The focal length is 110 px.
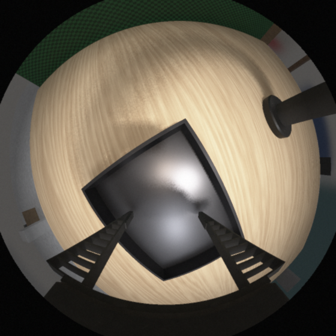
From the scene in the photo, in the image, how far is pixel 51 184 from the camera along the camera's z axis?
0.13 meters

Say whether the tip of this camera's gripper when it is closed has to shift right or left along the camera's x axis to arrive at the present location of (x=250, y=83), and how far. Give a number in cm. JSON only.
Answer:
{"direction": "right", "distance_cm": 16.4}

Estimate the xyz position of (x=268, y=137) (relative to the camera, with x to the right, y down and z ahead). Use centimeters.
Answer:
(17.9, -5.4, 13.6)

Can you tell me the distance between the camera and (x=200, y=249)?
0.452 ft

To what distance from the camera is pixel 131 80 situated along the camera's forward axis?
12.7cm

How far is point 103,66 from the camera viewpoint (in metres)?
0.12

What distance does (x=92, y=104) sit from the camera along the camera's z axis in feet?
0.42

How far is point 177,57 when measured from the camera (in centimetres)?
12.7

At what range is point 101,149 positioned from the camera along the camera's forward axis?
0.429ft

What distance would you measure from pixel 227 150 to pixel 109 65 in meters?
0.25

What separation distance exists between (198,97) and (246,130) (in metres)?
0.09

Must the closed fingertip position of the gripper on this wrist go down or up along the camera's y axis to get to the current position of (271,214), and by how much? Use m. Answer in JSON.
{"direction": "down", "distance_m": 0.038}

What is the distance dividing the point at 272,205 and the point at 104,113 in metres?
0.34

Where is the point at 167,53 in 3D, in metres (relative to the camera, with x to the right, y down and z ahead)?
(-0.002, -0.208, 0.125)

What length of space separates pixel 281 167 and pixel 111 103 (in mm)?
323

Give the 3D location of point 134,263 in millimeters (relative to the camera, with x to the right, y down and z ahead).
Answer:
(-60, 167, 140)

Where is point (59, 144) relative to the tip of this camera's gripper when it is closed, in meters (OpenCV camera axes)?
(-0.188, -0.098, 0.002)

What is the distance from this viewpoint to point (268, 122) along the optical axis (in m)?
0.13

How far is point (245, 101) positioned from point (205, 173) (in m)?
0.15

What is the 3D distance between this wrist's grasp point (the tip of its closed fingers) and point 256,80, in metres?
0.31

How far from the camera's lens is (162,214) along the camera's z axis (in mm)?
133

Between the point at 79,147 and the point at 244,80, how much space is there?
312mm
